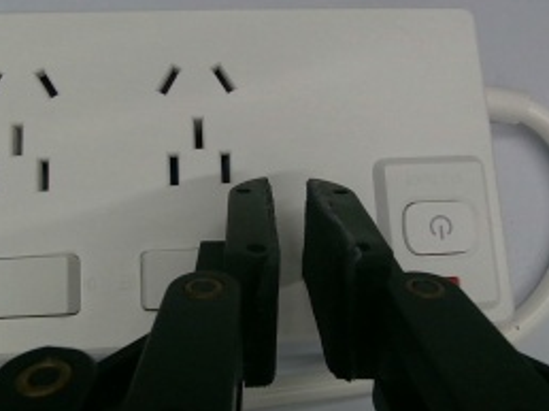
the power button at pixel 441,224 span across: 0.7 inches.
